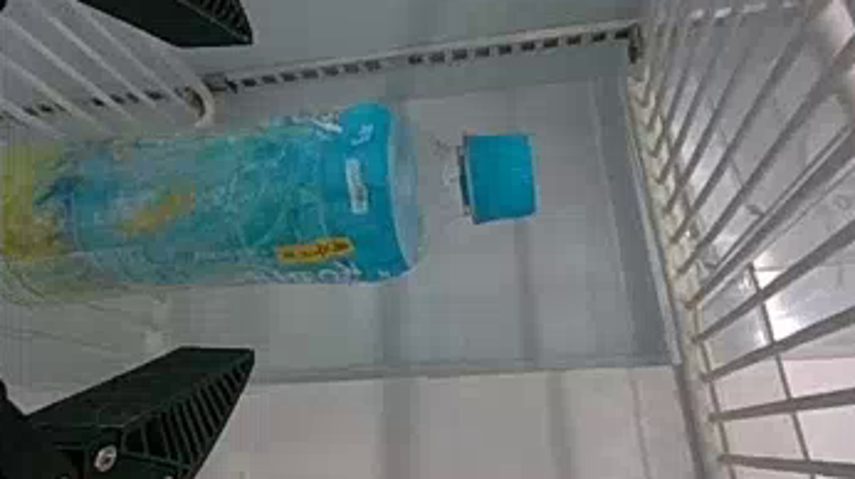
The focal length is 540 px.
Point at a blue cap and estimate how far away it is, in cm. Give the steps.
Pixel: (497, 154)
Endpoints: (497, 137), (502, 218)
Apparent size = √((502 − 497)² + (218 − 137)²) = 81 px
Real size ≈ 2.7 cm
Distance = focal length × real size / apparent size = 540 × 2.7 / 81 = 18.0 cm
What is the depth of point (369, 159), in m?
0.168
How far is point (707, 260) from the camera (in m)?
0.252
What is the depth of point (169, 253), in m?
0.176
